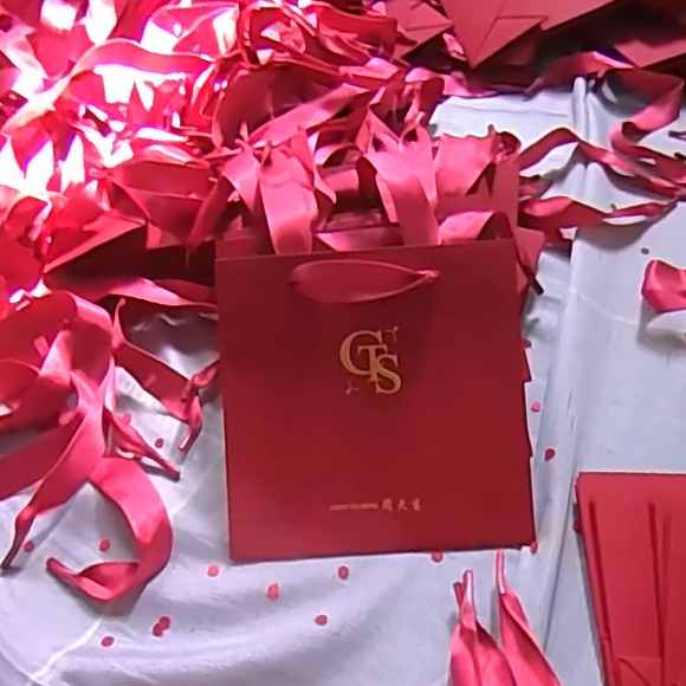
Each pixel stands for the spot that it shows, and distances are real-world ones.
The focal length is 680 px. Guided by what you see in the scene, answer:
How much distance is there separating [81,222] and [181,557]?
0.221 meters

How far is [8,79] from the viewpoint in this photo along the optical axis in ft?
1.514

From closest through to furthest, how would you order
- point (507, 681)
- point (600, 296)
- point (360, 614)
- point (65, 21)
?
point (507, 681) → point (360, 614) → point (600, 296) → point (65, 21)

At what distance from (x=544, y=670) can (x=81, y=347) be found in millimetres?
274

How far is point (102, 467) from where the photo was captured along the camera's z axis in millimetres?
343

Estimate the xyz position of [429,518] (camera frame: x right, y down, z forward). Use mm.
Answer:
(40, 80, 312)

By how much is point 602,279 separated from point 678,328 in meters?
0.051

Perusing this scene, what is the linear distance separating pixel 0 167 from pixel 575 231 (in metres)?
0.355

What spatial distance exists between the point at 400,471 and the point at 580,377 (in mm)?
116

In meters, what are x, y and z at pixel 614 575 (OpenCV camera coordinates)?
(0.111, 0.095, 0.280)

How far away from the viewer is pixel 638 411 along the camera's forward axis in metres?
0.355

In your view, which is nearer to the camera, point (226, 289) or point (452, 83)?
point (226, 289)

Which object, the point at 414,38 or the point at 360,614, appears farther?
the point at 414,38

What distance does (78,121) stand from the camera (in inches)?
18.54

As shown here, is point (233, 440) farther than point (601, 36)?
No

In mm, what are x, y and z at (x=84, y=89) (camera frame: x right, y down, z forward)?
(-180, -177, 475)

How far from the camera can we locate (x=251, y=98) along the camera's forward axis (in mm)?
467

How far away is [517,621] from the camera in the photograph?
0.893ft

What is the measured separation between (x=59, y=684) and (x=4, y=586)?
66 millimetres

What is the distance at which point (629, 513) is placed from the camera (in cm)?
29.3

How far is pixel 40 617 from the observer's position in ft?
0.979

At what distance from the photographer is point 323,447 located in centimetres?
31.5

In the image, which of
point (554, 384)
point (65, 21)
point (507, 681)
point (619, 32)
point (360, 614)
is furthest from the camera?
point (619, 32)
